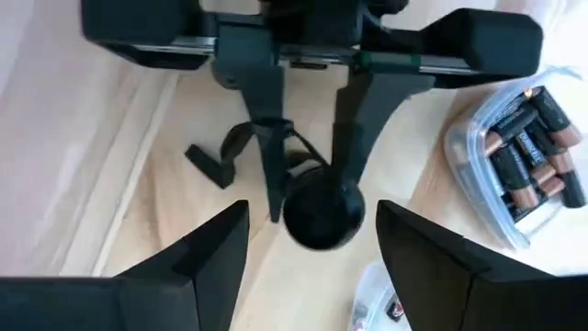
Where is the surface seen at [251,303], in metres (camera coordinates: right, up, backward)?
(-0.029, -0.096, -0.208)

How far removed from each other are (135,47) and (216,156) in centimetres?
8.5

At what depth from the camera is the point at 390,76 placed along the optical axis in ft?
0.417

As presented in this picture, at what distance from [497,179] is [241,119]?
0.190 meters

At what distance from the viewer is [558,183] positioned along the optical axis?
224 mm

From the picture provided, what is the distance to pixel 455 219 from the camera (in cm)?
22.7

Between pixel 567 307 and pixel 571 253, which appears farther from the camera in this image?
pixel 571 253

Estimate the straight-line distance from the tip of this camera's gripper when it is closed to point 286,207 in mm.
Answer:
16

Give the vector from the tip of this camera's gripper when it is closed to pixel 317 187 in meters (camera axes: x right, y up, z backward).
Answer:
(-0.001, 0.011, -0.006)

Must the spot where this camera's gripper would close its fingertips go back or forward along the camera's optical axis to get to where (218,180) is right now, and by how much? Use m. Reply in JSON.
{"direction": "forward", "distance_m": 0.090}

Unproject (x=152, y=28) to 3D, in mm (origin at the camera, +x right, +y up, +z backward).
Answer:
(-51, 50, -106)

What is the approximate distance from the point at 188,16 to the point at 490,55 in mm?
122

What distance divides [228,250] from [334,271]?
0.508 feet

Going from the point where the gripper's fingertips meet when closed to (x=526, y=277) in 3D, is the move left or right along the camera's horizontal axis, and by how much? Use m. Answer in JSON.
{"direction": "right", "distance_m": 0.034}

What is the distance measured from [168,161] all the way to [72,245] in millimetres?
81

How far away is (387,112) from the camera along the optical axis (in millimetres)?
136

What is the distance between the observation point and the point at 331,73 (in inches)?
8.15

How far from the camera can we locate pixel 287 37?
0.127 meters

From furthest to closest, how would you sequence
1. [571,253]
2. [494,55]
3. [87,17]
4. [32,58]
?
[571,253], [32,58], [494,55], [87,17]

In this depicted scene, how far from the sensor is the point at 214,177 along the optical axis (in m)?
0.199

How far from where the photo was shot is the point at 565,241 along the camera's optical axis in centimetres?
24.2

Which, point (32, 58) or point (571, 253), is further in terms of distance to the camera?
point (571, 253)

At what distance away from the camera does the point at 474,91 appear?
22.4cm

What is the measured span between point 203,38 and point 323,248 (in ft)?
0.320

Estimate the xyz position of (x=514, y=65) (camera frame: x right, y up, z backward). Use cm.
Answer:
(9.3, 4.2, -12.5)

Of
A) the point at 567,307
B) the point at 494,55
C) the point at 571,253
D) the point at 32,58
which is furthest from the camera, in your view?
the point at 571,253

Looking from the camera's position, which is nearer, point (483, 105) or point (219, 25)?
point (219, 25)
